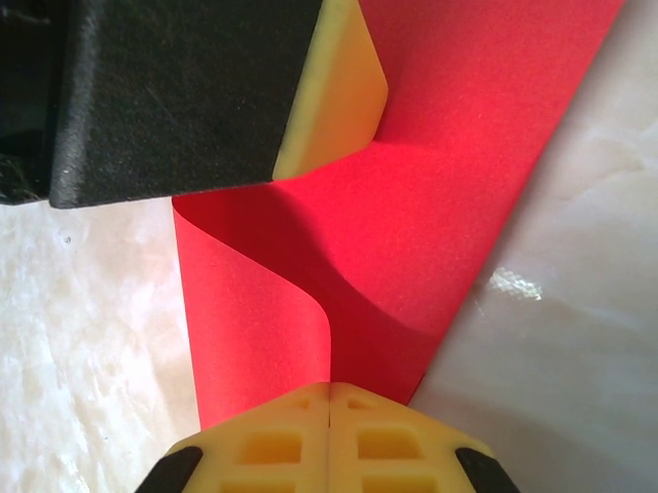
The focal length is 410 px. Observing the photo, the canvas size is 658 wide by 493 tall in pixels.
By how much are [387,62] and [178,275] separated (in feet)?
0.325

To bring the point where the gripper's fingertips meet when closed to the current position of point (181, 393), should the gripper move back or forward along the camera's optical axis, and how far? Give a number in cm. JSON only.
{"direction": "forward", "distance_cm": 4.4}

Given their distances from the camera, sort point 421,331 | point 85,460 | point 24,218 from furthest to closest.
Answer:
point 24,218, point 85,460, point 421,331

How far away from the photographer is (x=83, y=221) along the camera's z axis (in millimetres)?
184

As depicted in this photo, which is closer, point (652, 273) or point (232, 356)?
point (652, 273)

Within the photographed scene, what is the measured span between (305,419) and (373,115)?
0.066 meters

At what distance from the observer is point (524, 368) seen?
8.2 centimetres

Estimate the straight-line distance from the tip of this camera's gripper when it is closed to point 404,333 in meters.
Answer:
0.023

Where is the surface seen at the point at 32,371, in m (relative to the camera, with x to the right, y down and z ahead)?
(-0.146, 0.059, 0.197)

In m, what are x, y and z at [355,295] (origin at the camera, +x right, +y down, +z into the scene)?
(0.006, 0.011, 0.102)

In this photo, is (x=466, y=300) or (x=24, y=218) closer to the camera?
(x=466, y=300)

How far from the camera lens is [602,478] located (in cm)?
7.3

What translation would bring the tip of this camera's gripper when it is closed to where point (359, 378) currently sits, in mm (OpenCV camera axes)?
(7, -4, 7)

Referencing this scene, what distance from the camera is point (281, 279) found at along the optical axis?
0.114m

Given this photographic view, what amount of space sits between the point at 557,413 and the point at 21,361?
0.239 m

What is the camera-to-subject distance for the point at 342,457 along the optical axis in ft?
0.198

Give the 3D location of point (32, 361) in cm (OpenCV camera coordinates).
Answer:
(-14.7, 5.5, 19.8)

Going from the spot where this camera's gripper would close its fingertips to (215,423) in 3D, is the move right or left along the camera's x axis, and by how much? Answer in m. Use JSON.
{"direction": "left", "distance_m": 0.035}

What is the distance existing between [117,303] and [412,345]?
0.126 meters

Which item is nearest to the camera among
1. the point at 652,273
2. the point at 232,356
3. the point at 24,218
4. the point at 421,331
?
the point at 652,273

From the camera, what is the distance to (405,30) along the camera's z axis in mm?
95

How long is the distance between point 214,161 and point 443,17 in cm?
6.5

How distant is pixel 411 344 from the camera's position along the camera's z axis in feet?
0.308

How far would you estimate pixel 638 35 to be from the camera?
0.077 m

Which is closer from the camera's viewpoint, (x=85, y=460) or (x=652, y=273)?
(x=652, y=273)

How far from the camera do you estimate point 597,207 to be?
0.256 feet

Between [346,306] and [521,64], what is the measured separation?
0.218ft
